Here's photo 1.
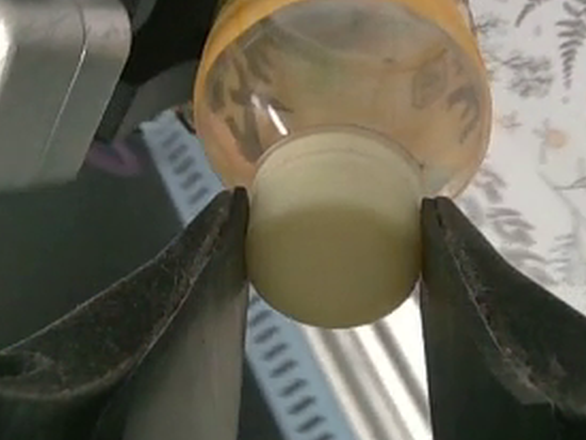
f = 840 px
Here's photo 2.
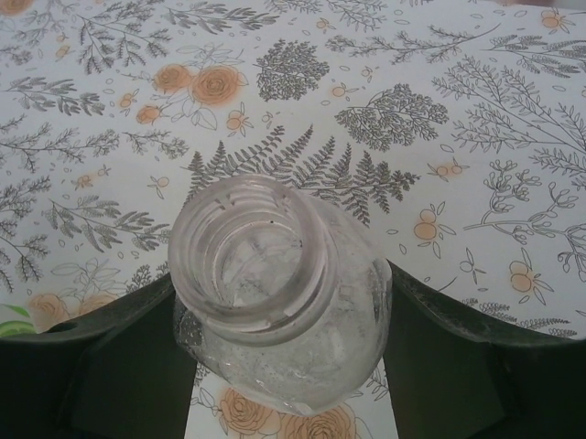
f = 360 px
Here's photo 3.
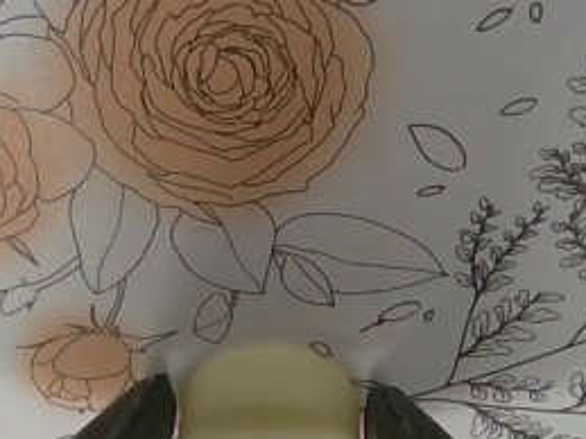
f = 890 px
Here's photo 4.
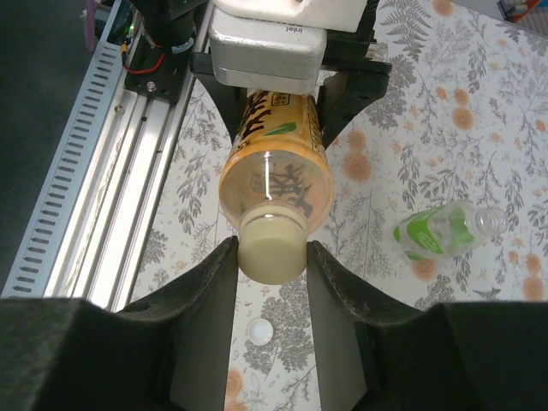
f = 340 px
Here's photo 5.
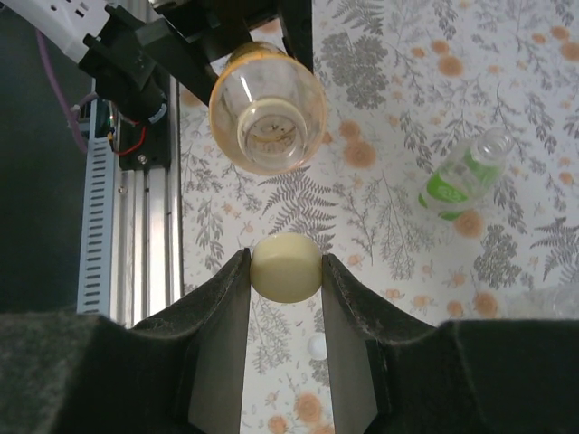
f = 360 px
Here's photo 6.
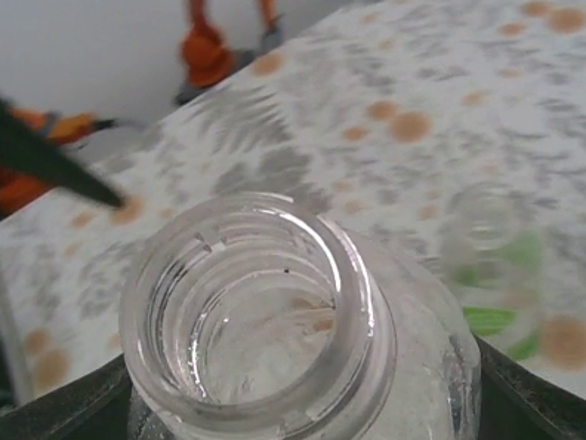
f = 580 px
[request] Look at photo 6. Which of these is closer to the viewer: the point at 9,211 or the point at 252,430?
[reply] The point at 252,430
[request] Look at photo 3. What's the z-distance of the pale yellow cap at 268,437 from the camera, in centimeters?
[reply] Roughly 14.0cm
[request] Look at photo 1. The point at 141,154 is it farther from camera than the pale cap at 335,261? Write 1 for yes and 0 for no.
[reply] 1
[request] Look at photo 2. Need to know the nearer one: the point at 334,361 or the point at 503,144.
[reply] The point at 334,361
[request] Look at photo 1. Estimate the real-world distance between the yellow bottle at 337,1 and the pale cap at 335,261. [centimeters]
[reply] Roughly 5.0cm
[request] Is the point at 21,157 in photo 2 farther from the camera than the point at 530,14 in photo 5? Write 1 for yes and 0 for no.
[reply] 0
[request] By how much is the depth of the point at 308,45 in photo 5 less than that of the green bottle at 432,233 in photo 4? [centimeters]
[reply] 15.3cm
